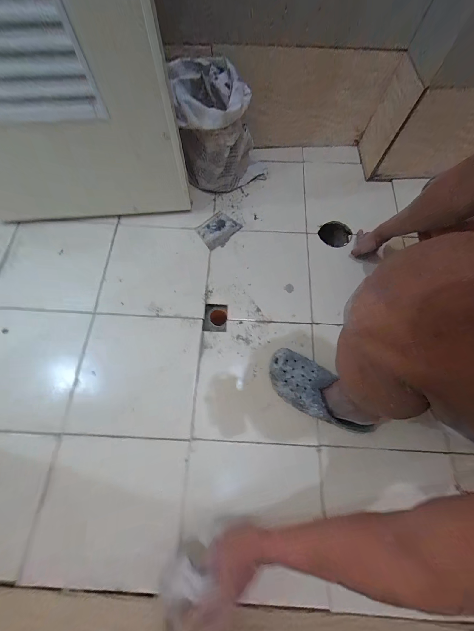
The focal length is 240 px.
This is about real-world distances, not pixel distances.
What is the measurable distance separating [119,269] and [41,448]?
0.47 metres

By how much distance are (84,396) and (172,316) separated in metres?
0.29

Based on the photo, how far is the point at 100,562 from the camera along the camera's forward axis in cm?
46.7

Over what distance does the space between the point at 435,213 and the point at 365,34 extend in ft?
1.69

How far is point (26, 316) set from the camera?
0.64 m

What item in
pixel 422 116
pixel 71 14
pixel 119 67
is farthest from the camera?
pixel 422 116

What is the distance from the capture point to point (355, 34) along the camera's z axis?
580 mm

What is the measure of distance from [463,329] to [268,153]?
2.915 feet

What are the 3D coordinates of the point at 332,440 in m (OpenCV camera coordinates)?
(0.224, 0.295, 0.558)

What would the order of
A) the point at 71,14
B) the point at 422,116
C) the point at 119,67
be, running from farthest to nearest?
the point at 422,116
the point at 119,67
the point at 71,14

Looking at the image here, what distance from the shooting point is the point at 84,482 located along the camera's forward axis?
51.2cm

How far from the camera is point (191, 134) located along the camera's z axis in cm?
59.6

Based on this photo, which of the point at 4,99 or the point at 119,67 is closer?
the point at 4,99

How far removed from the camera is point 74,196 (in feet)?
2.21

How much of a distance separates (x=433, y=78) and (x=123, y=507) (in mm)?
1189

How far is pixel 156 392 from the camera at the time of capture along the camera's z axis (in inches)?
23.11

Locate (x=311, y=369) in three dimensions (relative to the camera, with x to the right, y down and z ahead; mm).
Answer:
(176, 127, 561)

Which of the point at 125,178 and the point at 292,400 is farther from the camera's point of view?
the point at 125,178

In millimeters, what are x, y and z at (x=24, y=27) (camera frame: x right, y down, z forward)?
(-338, -459, 376)

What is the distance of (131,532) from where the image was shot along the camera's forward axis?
1.601 ft

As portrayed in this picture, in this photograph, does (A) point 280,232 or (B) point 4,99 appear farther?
(A) point 280,232

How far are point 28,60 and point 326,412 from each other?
870 millimetres

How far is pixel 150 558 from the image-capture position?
0.47m
